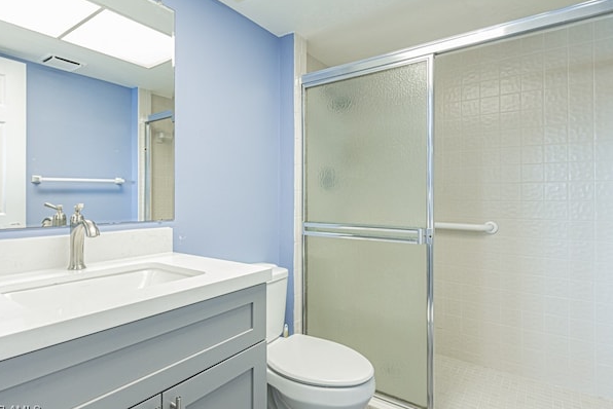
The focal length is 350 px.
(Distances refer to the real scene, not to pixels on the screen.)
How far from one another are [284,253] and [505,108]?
66.7 inches

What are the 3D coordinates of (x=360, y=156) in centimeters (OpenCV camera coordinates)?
(30, -27, 192)

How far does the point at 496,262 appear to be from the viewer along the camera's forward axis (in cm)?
227

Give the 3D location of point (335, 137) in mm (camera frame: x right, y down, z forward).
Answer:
(173, -398, 2039)

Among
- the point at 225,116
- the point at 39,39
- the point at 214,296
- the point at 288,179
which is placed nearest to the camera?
the point at 214,296

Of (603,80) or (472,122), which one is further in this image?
(472,122)

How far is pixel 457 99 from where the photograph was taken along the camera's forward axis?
2.41 meters

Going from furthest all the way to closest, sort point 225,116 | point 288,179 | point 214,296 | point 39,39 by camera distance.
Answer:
point 288,179
point 225,116
point 39,39
point 214,296

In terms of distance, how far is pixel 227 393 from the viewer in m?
1.00

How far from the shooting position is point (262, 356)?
1.12 metres

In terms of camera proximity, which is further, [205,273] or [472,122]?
[472,122]

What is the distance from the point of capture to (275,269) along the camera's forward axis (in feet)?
5.99

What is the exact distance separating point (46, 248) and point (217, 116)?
954mm

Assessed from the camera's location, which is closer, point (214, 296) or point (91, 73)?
point (214, 296)

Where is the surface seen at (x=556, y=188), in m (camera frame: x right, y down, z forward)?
(1.48, -0.09, 2.06)

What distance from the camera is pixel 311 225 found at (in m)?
2.14

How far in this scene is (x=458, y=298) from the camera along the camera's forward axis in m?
2.42

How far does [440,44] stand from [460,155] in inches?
38.1

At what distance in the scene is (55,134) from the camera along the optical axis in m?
1.19

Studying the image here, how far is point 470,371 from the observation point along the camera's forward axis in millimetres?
2245

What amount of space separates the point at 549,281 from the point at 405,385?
1118 mm

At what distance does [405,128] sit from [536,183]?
101cm

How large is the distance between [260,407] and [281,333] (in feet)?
2.32
